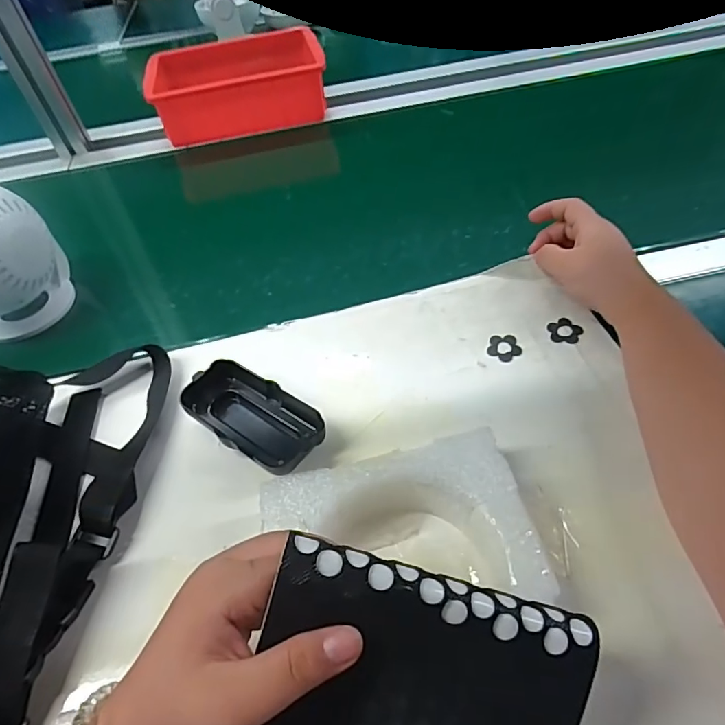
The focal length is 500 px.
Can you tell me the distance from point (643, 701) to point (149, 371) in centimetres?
39.4

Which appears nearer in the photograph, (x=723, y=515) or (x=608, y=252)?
(x=723, y=515)

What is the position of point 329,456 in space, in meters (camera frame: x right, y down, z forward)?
(-0.023, 0.066, 0.347)

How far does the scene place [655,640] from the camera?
25.8cm

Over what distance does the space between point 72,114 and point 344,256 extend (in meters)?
0.50

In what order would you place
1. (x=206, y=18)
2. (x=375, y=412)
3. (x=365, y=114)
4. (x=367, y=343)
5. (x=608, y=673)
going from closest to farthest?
(x=608, y=673)
(x=375, y=412)
(x=367, y=343)
(x=365, y=114)
(x=206, y=18)

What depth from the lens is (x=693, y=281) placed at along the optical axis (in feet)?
1.42

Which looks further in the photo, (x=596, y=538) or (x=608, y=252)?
(x=608, y=252)

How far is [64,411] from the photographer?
394 mm

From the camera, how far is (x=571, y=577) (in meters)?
0.28

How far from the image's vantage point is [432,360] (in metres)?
0.40

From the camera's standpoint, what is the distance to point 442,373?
1.284 feet

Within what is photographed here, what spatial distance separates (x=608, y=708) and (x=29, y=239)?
1.753ft

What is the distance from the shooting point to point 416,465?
29.8cm

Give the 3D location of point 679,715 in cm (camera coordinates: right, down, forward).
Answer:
(14.9, 16.6, 23.4)

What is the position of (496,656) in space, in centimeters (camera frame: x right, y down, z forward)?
(5.5, 12.0, 20.3)

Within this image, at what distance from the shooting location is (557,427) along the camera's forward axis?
1.141 feet

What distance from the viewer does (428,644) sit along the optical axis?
0.673 ft

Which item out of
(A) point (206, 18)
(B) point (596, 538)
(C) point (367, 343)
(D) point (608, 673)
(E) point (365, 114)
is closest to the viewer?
(D) point (608, 673)

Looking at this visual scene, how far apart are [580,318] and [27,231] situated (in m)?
0.48

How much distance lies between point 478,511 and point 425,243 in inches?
12.10

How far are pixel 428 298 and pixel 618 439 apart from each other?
191 mm
